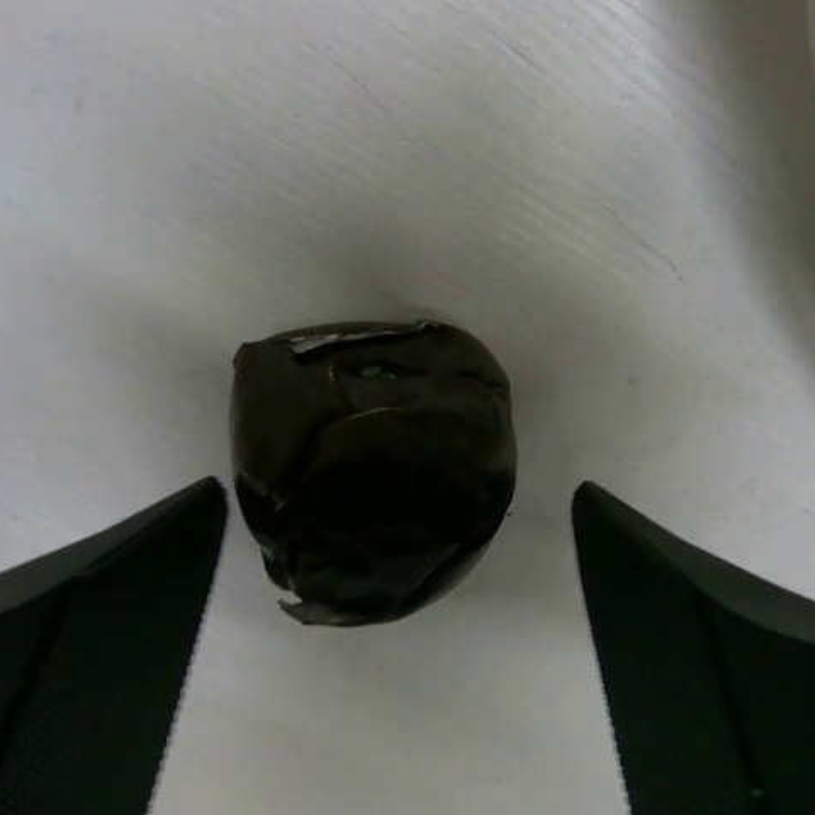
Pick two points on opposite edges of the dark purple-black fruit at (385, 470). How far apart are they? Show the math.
Real size ~ 5.0 cm
Edges: (235, 485), (516, 457)
Size in pixels = sqrt((516 - 235)**2 + (485 - 457)**2) = 282 px
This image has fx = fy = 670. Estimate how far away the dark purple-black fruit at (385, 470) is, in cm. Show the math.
Depth = focal length * real size / size in pixels = 670 * 5.0 / 282 = 11.9 cm
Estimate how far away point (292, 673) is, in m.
0.210
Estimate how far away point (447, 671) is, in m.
0.202
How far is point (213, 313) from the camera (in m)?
0.148
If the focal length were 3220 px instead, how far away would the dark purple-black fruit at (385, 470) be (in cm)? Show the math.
Depth = focal length * real size / size in pixels = 3220 * 5.0 / 282 = 57.1 cm
